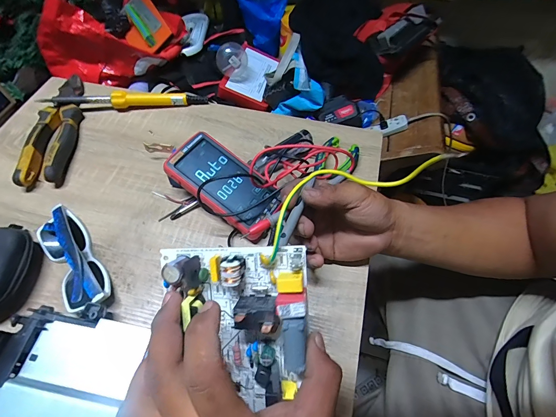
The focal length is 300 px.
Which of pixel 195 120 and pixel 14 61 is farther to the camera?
pixel 14 61

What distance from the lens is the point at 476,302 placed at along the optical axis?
45.5 centimetres

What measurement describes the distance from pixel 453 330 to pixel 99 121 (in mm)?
633

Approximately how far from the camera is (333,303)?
34.4 cm

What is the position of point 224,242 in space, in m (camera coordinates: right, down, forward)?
(-0.067, 0.043, 0.383)

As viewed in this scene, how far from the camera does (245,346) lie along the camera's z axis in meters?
0.24

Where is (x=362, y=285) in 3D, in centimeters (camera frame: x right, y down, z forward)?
(9.9, 8.9, 35.4)

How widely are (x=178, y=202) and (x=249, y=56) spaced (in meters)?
0.78

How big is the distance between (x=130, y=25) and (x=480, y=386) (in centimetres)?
124.1

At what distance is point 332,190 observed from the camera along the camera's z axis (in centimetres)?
29.9

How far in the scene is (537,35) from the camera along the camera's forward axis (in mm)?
1001

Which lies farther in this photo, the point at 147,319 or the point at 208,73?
the point at 208,73

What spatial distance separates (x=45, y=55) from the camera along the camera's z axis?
86.1 centimetres

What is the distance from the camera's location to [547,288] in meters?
0.43

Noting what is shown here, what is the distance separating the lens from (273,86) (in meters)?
0.89

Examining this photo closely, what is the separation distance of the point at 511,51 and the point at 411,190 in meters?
0.59

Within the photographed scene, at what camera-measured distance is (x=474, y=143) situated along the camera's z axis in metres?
0.99

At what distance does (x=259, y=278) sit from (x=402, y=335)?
32.5 cm

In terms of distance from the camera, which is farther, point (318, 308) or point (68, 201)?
point (68, 201)

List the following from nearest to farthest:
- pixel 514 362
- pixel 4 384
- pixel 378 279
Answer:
1. pixel 4 384
2. pixel 514 362
3. pixel 378 279

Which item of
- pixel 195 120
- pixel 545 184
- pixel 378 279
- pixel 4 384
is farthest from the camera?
pixel 545 184

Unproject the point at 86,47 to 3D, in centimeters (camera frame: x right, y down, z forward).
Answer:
(-51.7, -43.3, 81.8)

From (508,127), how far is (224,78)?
0.91 meters
